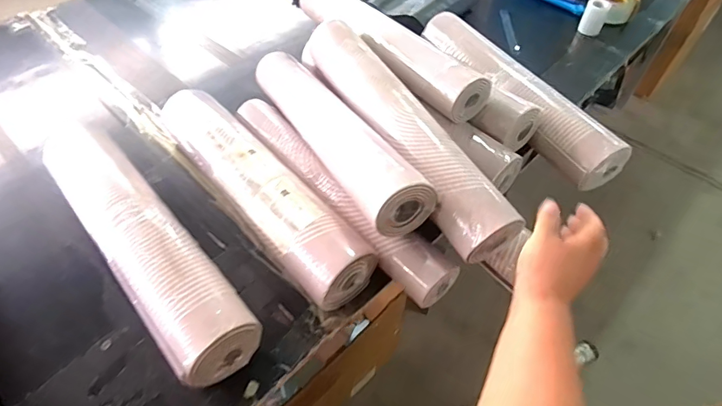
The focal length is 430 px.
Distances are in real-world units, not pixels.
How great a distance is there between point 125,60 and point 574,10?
3.809ft

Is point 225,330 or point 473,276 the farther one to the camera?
point 473,276

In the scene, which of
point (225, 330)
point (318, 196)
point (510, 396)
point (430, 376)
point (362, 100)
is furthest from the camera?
point (430, 376)

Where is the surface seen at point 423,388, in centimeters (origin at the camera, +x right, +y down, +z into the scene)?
(19.3, 57.7, 134.4)

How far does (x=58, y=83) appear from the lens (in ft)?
3.244

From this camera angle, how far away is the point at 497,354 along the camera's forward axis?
0.440 meters

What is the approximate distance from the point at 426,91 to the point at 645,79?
7.360 feet

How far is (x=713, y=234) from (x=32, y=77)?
2404 mm

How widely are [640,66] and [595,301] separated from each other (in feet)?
4.054

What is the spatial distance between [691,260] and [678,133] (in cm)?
76.1

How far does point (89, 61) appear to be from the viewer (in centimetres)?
104.7

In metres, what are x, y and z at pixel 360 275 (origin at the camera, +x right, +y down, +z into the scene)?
(-0.001, 0.100, 0.595)

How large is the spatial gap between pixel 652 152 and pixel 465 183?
2065 millimetres

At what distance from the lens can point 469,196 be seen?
56.5 centimetres

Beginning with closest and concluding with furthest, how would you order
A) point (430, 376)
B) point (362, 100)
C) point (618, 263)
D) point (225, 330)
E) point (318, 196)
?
1. point (225, 330)
2. point (318, 196)
3. point (362, 100)
4. point (430, 376)
5. point (618, 263)

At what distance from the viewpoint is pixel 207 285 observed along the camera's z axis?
21.31 inches

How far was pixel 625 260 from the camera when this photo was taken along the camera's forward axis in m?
1.916

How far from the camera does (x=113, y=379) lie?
1.836 feet

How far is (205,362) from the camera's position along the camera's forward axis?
48.7 cm

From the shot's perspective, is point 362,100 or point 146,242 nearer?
point 146,242

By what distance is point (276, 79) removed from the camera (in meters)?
0.829

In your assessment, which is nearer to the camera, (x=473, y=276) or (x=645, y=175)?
(x=473, y=276)

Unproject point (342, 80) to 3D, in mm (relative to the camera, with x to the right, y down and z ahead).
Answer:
(-32, -216, 759)
